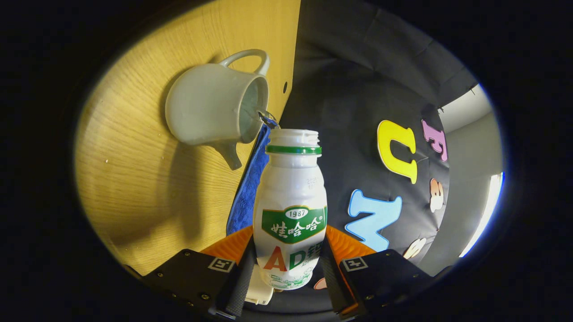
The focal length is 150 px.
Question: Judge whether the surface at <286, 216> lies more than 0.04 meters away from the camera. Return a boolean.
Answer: True

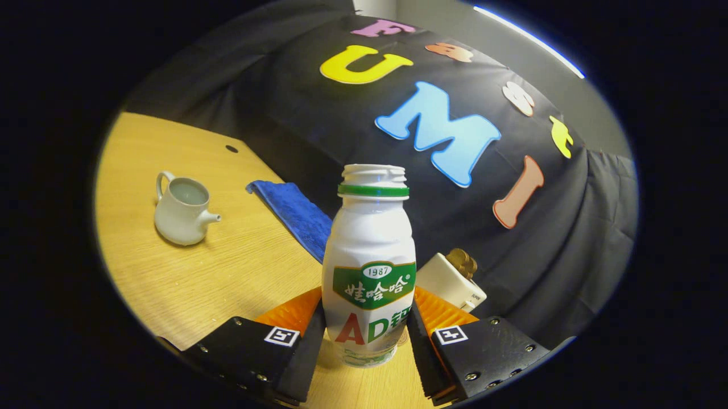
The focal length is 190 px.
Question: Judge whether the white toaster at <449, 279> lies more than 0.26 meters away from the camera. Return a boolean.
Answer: True

